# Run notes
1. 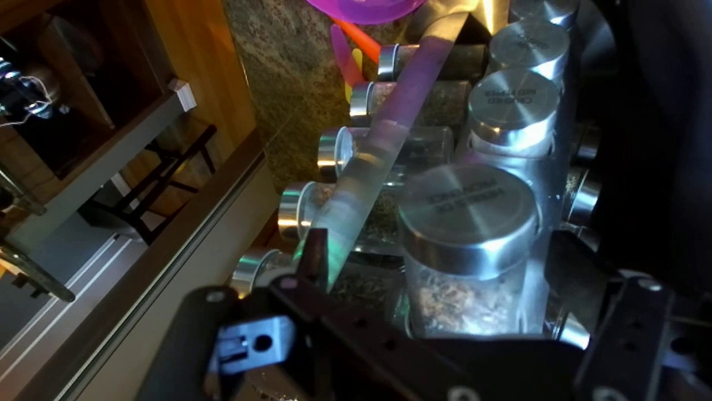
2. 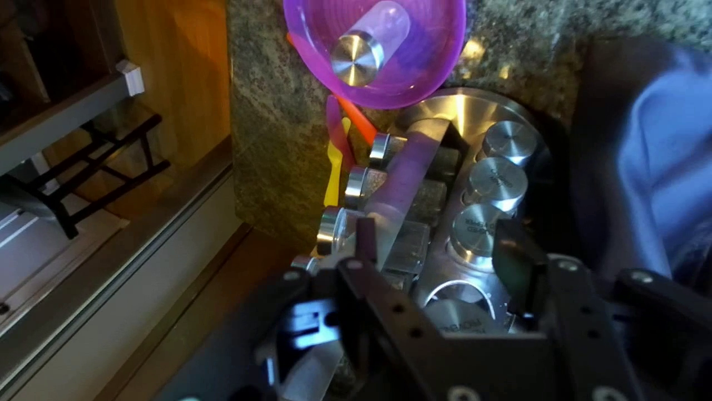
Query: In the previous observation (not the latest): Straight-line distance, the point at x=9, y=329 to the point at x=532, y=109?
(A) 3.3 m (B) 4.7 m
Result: (A) 3.3 m
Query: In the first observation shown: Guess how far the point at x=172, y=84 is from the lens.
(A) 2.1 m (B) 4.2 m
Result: (A) 2.1 m
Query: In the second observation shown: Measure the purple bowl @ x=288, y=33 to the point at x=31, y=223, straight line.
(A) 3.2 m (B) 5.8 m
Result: (A) 3.2 m
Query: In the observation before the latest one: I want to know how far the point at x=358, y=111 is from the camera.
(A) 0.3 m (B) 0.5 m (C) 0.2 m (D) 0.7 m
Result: (A) 0.3 m
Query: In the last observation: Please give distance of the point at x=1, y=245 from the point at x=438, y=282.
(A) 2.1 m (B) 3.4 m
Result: (B) 3.4 m
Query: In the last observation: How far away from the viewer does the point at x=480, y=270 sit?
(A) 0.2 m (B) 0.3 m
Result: (B) 0.3 m
